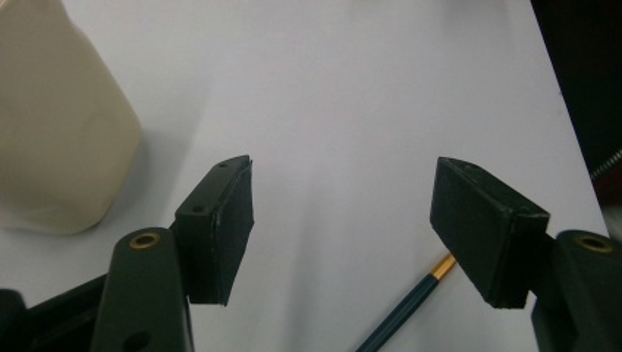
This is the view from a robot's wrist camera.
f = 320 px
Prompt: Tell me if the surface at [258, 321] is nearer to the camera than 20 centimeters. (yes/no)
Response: Yes.

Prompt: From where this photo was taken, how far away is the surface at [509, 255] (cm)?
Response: Approx. 7.3 centimeters.

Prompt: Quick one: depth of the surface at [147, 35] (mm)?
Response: Approx. 249 millimeters.

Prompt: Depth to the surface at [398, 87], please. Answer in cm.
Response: Approx. 24.0 centimeters.

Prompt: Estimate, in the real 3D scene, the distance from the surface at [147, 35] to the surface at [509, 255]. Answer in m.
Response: Approx. 0.279 meters.

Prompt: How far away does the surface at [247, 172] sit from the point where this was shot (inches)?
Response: Approx. 3.9 inches.

